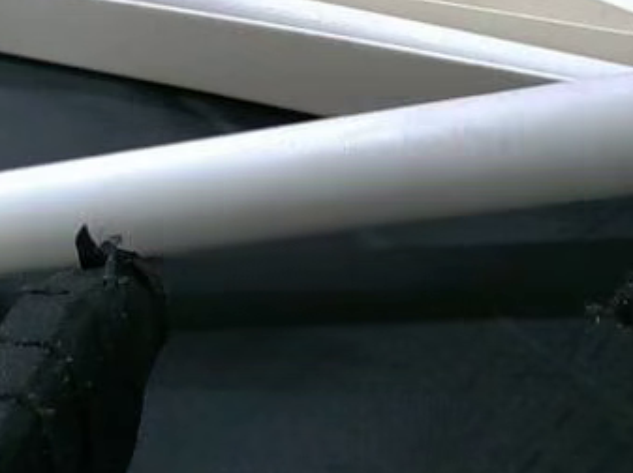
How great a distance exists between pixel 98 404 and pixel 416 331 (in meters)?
0.134

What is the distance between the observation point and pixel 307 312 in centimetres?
21.3

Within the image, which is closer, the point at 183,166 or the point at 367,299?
the point at 183,166

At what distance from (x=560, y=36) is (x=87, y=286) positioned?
0.242 m

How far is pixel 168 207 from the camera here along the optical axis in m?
0.171

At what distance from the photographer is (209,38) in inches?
11.59

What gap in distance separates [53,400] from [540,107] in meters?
0.130

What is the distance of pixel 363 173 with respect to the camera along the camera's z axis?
6.66 inches

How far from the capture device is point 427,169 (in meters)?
0.169

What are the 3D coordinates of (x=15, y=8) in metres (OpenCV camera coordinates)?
(-0.126, -0.096, 0.322)

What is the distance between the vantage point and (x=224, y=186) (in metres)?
0.172

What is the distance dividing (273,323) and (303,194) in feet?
0.166

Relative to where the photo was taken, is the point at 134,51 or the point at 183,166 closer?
the point at 183,166

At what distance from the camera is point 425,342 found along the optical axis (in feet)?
0.669

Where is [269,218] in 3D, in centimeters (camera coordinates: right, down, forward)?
(-1.0, -0.4, 17.5)

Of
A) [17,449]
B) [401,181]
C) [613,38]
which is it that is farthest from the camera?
[613,38]

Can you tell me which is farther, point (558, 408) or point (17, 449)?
point (558, 408)

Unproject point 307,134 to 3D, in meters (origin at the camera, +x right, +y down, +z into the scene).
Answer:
(-0.002, -0.023, 0.174)

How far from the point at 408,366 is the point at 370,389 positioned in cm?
1.2

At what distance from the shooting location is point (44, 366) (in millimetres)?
74

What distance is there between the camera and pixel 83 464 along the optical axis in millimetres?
78

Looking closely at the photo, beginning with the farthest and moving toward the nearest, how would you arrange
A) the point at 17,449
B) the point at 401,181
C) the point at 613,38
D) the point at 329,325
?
the point at 613,38, the point at 329,325, the point at 401,181, the point at 17,449

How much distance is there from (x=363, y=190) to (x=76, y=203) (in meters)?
0.064
